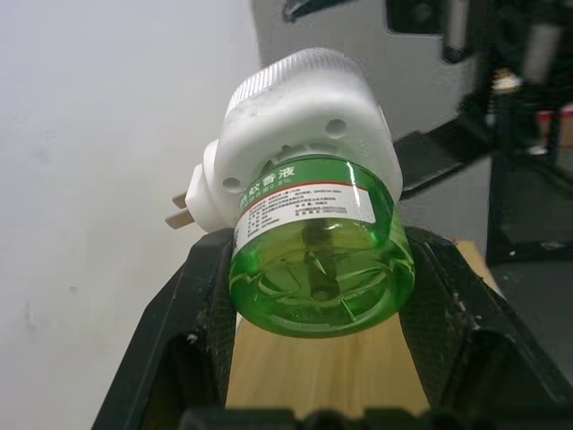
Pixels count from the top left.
### Work out whether the spot at <181, 316> or the spot at <303, 60> is the more distant one.
A: the spot at <303, 60>
B: the spot at <181, 316>
A: the spot at <303, 60>

### Measure the spot at <249, 267> to the spot at <175, 327>, straight line. Give it in centimetres.
1.8 cm.

### please estimate depth for the spot at <344, 301>
A: 7.9 cm
B: 4.4 cm
A: 7.9 cm

